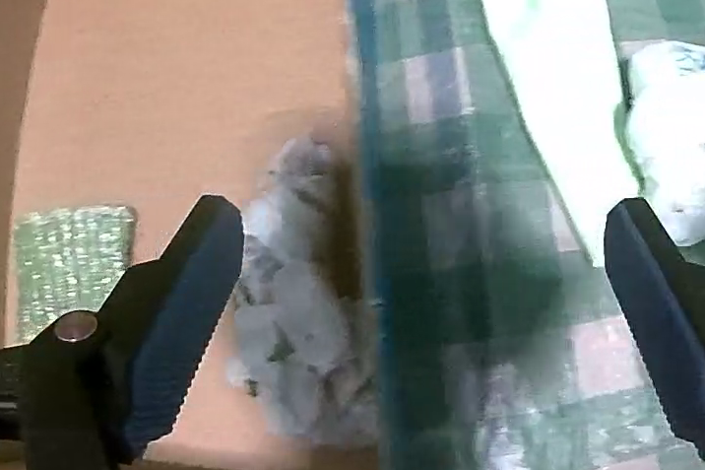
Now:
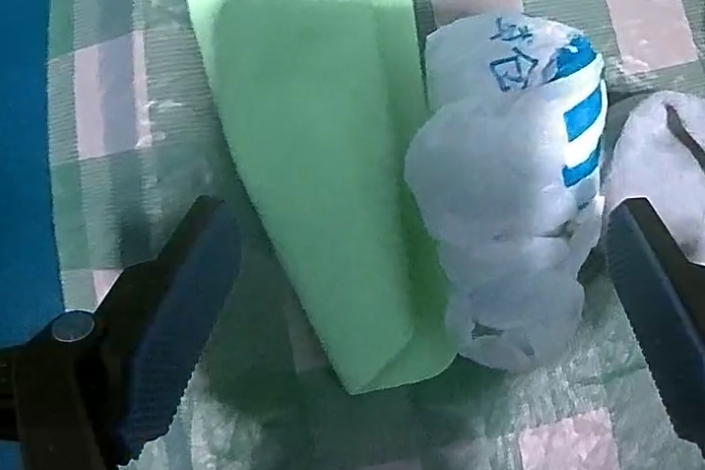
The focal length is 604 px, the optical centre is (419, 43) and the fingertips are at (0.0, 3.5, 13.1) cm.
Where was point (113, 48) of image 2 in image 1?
[437, 58]
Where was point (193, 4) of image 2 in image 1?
[492, 34]
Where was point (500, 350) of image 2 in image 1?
[684, 226]
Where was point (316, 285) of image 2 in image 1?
[573, 199]
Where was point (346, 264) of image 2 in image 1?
[592, 184]
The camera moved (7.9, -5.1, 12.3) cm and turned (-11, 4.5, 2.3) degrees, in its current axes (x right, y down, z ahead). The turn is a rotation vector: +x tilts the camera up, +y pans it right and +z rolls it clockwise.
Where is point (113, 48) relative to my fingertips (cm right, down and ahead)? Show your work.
Same point in image 1: (437, 58)
Lens distortion: too large to triangulate
Depth by eye ≈ 16.8 cm
Right of the camera ≈ -9.4 cm
Down from the camera ≈ 0.2 cm
From the fingertips = (right, down, depth) - fingertips = (-9.4, 0.2, 16.8) - (0.0, 3.5, 13.1) = (-9.4, -3.3, 3.7) cm
Between the fingers? no
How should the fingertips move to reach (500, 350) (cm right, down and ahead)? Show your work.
Same point in image 1: (684, 226)
Lens distortion: large, but it mostly cancels out here
Without the rotation = (684, 226) rotated by (11, -4.5, -2.3) degrees = (625, 92)
Disparity in y = 92 - 350 = -258 px
Pixels from centre = 92 - 43 = 49 px
Depth = (focal length * move down - pixels from centre * move ahead) / disparity = (604 * (-5.1) - 49 * 12.3) / (-258) = (-3080.4 - 602.7) / (-258) = -3683.1 / (-258) = 14.3 cm
Right of the camera ≈ 2.1 cm
Down from the camera ≈ 8.0 cm
From the fingertips = (right, down, depth) - fingertips = (2.1, 8.0, 14.3) - (0.0, 3.5, 13.1) = (2.1, 4.5, 1.2) cm
Between the fingers? no
